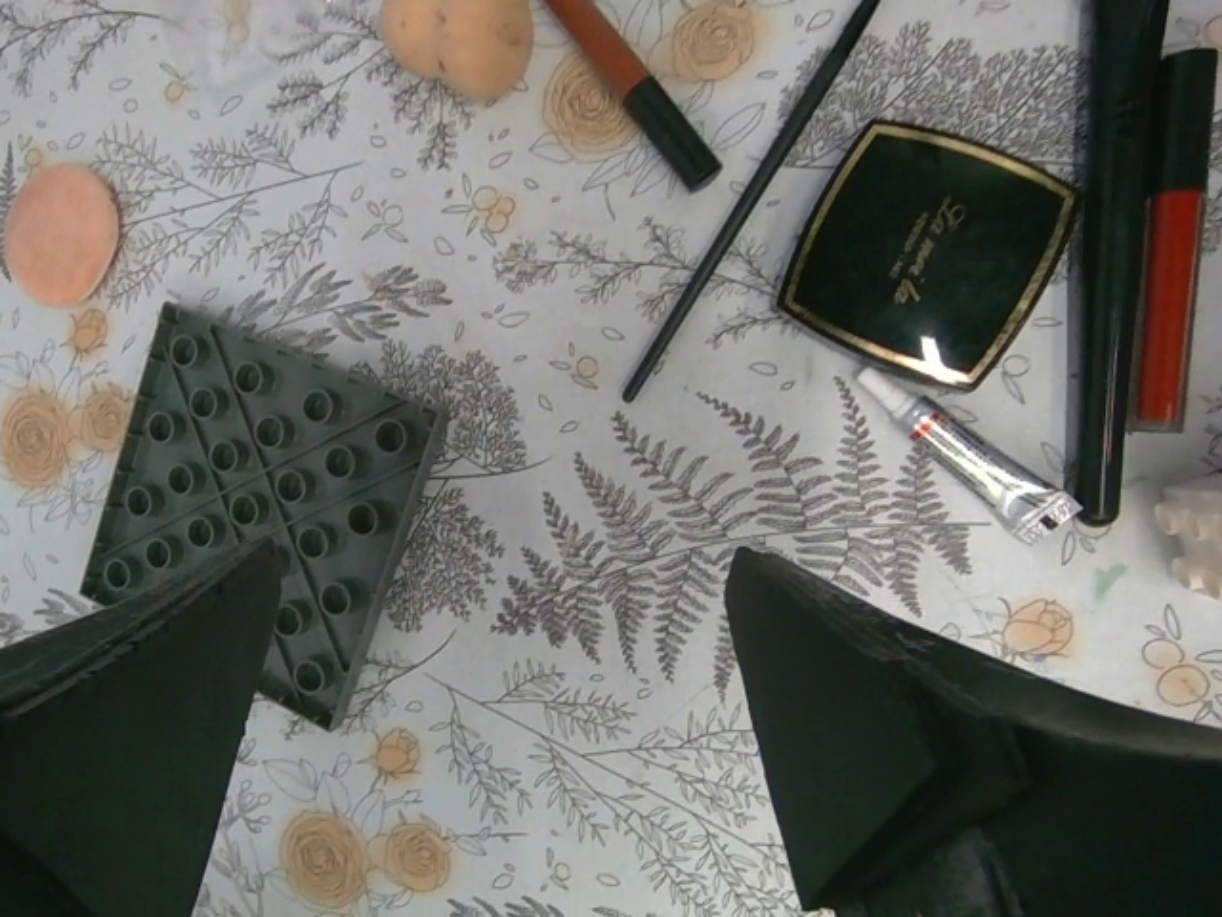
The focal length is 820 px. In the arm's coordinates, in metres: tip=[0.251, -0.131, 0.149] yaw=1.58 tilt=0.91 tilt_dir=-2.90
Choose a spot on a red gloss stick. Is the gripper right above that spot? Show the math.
Red gloss stick: pixel (1182, 106)
Going straight down, the gripper lands at: (621, 524)
Offset right in the image ≈ 0.157 m
Offset up in the image ≈ 0.118 m
Image right, in the arm's axes = (cos(yaw), sin(yaw)) = (cos(1.58), sin(1.58)) = (-0.009, 1.000)
Image up, in the arm's axes = (-sin(yaw), cos(yaw)) = (-1.000, -0.009)
Move = offset right × image right + offset up × image up = 0.157 × (-0.009, 1.000) + 0.118 × (-1.000, -0.009) = (-0.119, 0.156) m
Target = tip + move = (0.251, -0.131) + (-0.119, 0.156) = (0.132, 0.025) m
Length of the move = √((-0.119)² + 0.156²) = 0.196 m
Lined up (within 0.02 m)? 0.196 ≥ 0.02, so no
